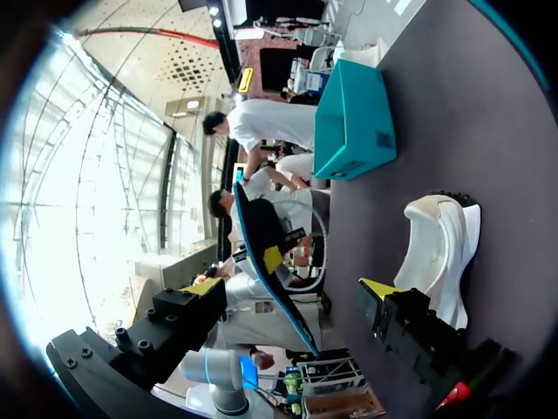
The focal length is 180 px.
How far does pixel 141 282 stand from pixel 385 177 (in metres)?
5.998

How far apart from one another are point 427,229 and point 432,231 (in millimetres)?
11

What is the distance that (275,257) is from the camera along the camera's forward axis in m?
0.246

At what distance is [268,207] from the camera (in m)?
0.333

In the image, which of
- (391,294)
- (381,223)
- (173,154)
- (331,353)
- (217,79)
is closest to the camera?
(391,294)

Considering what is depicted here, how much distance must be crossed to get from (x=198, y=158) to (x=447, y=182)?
7.328m

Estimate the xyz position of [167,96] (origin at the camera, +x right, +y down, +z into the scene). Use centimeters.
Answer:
(-424.7, -405.1, 422.4)

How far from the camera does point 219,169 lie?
23.923ft

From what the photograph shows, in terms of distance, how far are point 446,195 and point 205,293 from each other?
0.909ft

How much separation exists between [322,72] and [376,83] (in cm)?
275.4

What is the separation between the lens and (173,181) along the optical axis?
5604 millimetres

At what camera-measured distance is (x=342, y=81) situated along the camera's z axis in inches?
14.41

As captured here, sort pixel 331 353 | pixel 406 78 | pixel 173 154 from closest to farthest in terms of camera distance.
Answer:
pixel 406 78, pixel 331 353, pixel 173 154

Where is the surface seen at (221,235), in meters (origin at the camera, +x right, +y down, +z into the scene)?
(-2.950, 0.862, 7.331)

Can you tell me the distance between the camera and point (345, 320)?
2.020ft

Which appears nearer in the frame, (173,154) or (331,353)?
(331,353)

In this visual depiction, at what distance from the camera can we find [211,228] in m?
7.369

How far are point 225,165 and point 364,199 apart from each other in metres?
7.662

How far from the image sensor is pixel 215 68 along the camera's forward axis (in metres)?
4.229

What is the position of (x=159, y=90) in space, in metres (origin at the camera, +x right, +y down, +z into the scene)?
(-4.322, -4.050, 3.735)

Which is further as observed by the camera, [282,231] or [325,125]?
[325,125]

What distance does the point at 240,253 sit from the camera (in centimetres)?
31.8

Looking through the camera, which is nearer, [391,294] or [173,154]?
[391,294]
